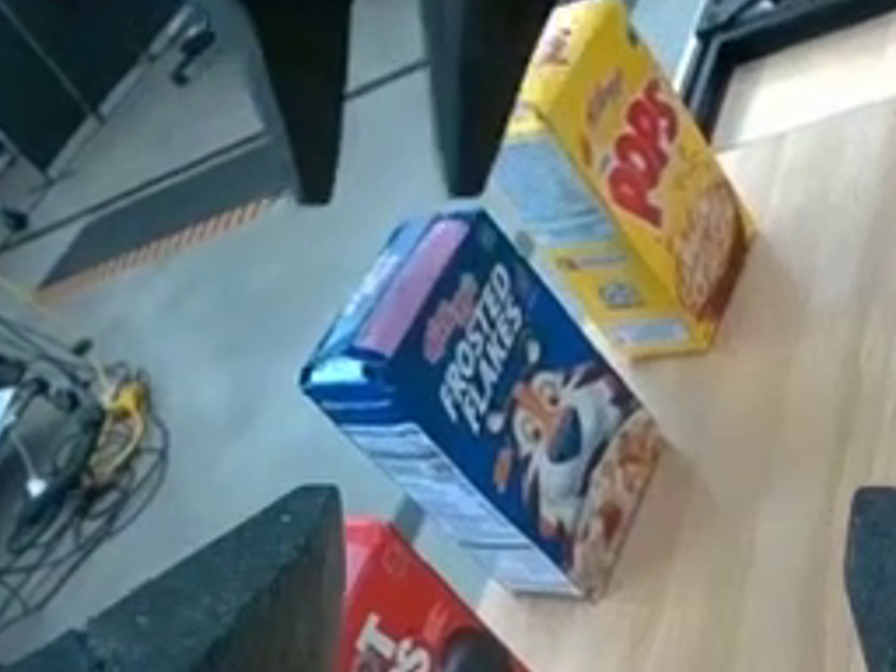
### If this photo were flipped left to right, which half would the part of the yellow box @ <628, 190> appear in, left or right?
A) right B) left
B

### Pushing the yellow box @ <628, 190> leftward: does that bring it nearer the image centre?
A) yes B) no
A

